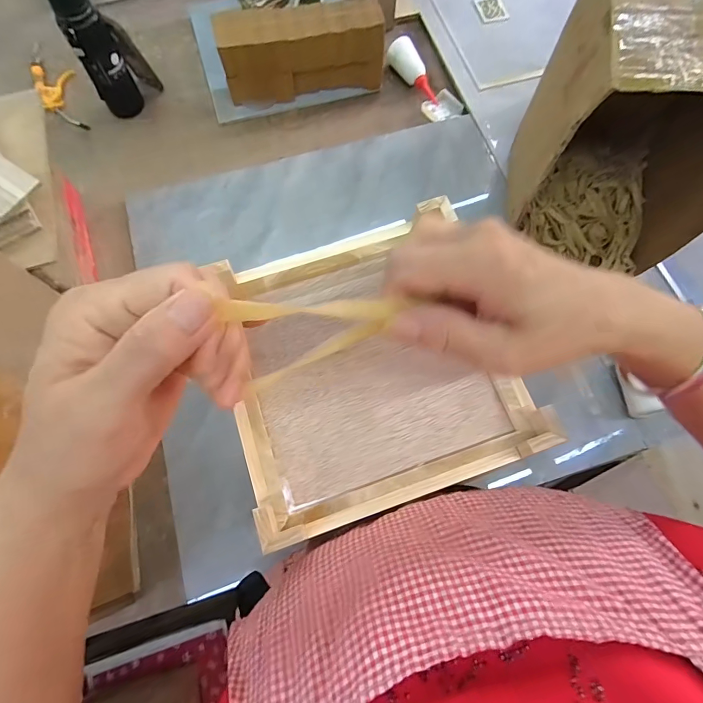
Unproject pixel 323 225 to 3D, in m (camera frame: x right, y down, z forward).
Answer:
(-0.058, -0.257, 0.840)

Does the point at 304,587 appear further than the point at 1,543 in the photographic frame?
Yes

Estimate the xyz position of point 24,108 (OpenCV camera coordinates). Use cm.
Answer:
(-55.4, -41.2, 69.8)

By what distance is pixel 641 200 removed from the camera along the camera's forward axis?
77.0 cm

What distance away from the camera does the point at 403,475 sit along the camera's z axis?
0.289m

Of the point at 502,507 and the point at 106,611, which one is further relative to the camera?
the point at 106,611

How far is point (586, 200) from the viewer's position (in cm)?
78.7

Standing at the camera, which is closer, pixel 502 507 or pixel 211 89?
pixel 502 507

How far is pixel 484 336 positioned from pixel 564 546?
0.123m

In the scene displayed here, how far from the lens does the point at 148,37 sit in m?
1.005

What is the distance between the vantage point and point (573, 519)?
239 mm

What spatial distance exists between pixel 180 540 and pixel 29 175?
60.1cm

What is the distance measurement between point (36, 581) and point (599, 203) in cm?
93.8

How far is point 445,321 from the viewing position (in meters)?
0.204

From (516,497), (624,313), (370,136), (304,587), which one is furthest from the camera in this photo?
(370,136)

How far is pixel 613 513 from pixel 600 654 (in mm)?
96

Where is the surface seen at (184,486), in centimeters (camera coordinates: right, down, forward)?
(-28.2, 22.9, 69.5)

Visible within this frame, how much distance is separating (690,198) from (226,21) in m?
0.881

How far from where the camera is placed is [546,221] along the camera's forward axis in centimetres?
78.9

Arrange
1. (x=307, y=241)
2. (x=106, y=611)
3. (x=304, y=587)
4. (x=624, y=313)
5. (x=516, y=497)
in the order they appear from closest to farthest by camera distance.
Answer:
(x=624, y=313) → (x=304, y=587) → (x=516, y=497) → (x=106, y=611) → (x=307, y=241)

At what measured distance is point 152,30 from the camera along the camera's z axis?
3.333 feet

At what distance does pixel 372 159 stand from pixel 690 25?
21.49 inches

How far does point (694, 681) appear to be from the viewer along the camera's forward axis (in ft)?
0.521
